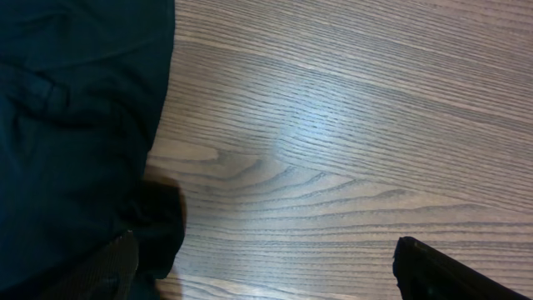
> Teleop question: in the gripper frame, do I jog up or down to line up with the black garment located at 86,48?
It's up.
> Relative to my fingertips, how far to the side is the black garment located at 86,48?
Roughly 14.1 cm left.
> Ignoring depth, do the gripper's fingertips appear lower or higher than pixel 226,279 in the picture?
In the picture, the gripper's fingertips appear higher than pixel 226,279.
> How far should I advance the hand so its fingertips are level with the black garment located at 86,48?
15.0 cm.
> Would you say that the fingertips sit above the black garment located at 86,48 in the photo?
No.
